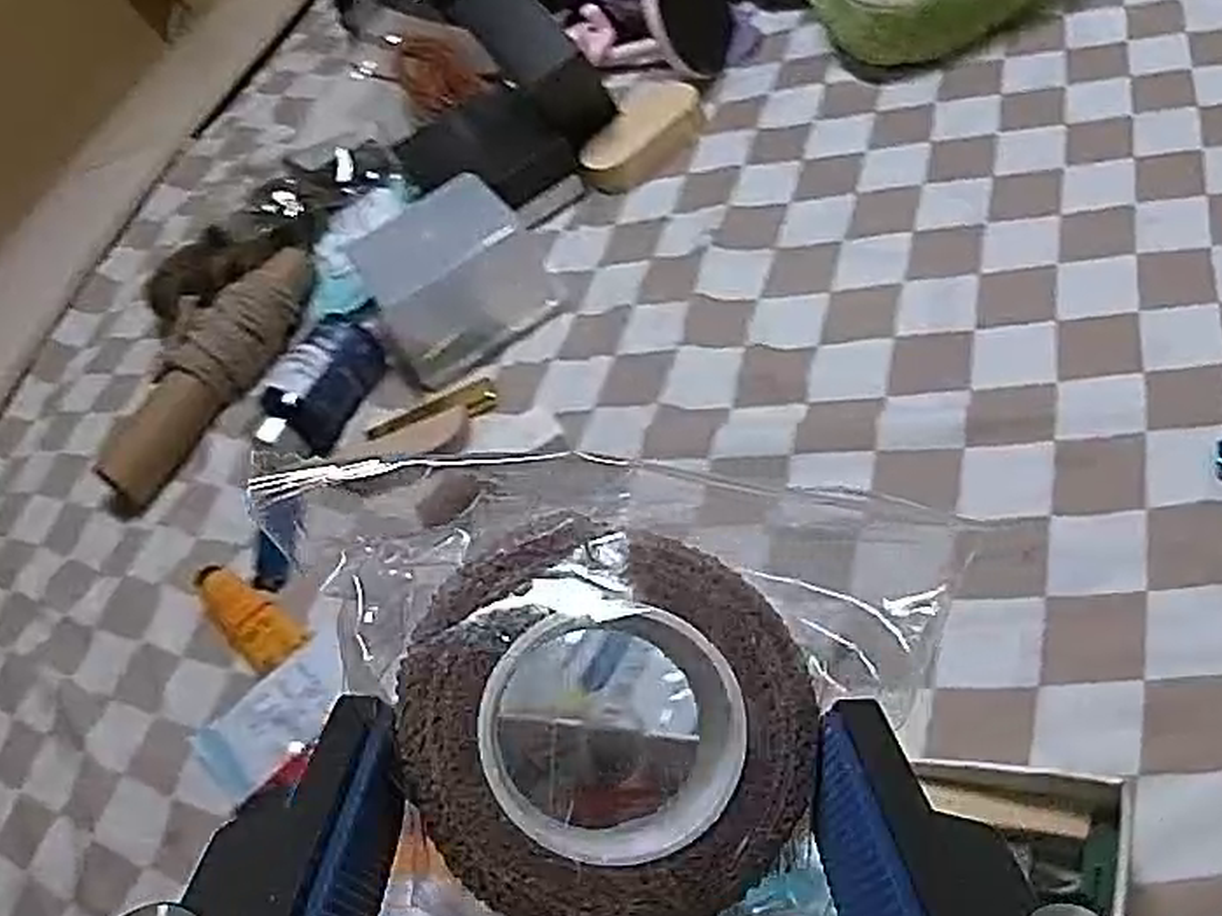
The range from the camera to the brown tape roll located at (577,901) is 11.1 cm.
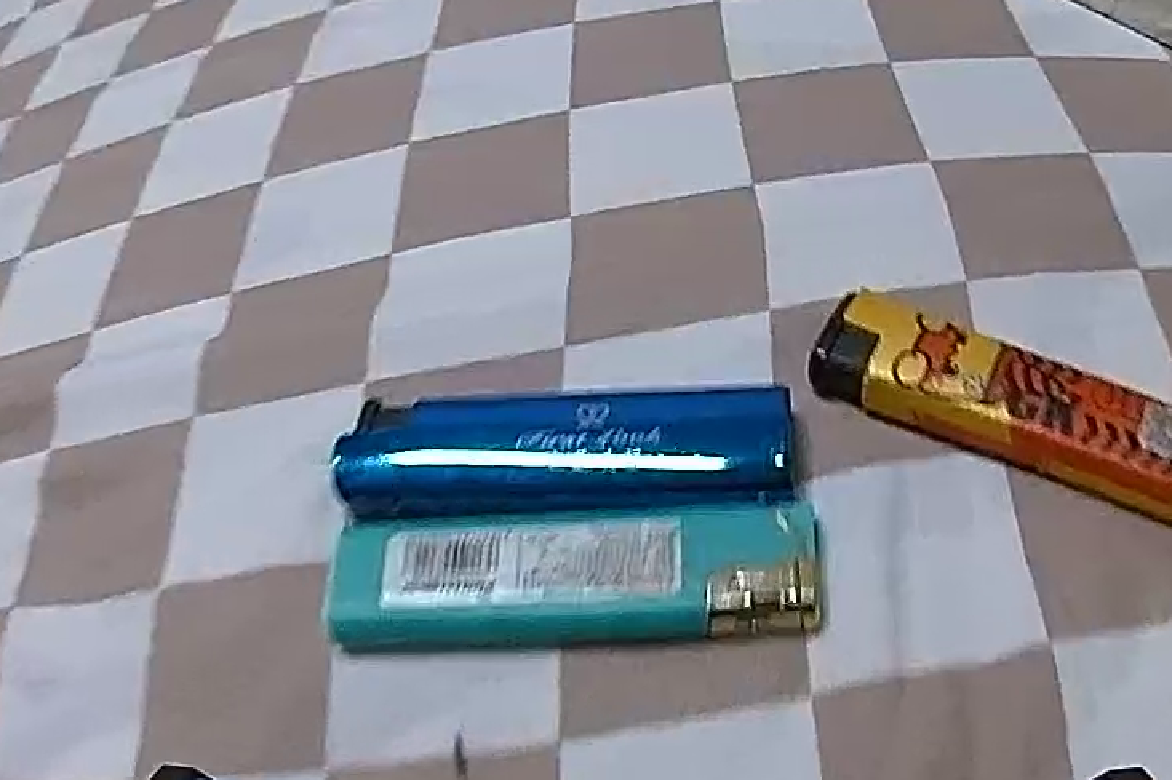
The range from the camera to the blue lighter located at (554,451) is 16.5 cm.
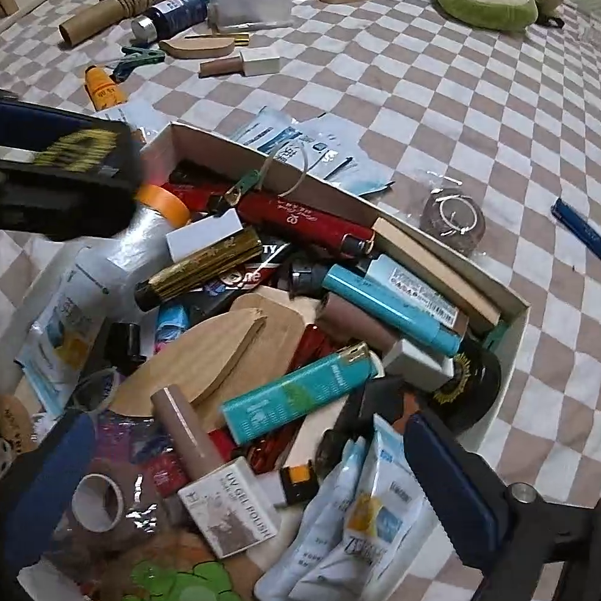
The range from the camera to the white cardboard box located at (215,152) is 24.5 cm.
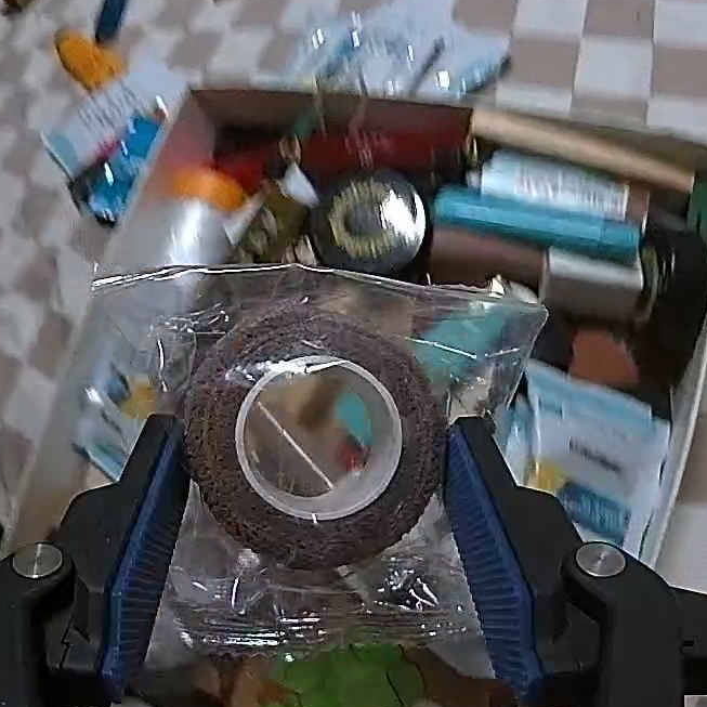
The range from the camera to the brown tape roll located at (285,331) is 12.1 cm.
